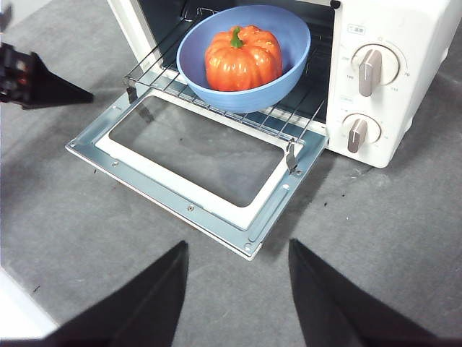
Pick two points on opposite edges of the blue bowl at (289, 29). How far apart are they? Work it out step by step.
True size ≈ 12.8 cm
Edges: (177, 58), (306, 58)
Size in the image = 306 - 177 = 129 px
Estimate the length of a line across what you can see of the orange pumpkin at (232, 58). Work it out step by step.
True size ≈ 7.6 cm
Edges: (205, 62), (280, 53)
Size in the image = √((280 - 205)² + (62 - 53)²) = 76 px
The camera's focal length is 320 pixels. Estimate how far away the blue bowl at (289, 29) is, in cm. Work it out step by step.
Distance from the camera = focal length · true size / size in the image = 320 · 12.8 / 129 = 31.8 cm
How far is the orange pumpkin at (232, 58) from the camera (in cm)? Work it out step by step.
Distance from the camera = focal length · true size / size in the image = 320 · 7.6 / 76 = 32.0 cm
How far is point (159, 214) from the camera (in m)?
0.396
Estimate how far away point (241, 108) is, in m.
0.325
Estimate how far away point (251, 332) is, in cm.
30.5
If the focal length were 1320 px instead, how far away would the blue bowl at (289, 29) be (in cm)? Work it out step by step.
Distance from the camera = focal length · true size / size in the image = 1320 · 12.8 / 129 = 131.0 cm
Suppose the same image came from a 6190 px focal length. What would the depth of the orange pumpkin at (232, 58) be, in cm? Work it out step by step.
Distance from the camera = focal length · true size / size in the image = 6190 · 7.6 / 76 = 619.0 cm
